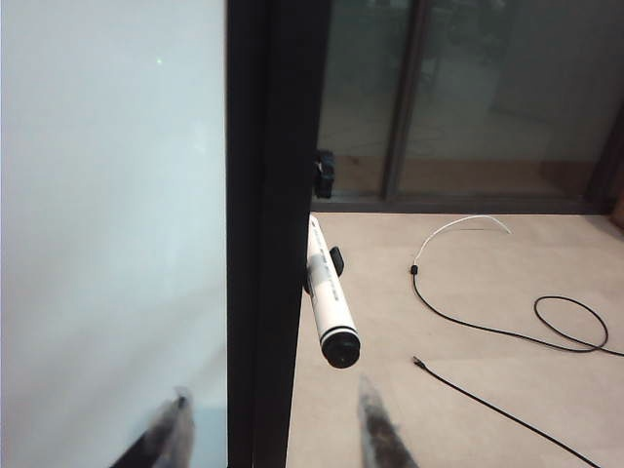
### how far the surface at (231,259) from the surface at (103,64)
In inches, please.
Around 3.8 inches

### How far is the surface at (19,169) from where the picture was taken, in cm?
Around 17.8 centimetres

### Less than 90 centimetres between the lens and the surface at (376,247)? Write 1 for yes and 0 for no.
0

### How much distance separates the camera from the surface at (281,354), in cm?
Around 23.4 centimetres

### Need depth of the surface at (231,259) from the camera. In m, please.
Around 0.211 metres

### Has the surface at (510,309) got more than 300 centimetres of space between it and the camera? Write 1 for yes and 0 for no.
0

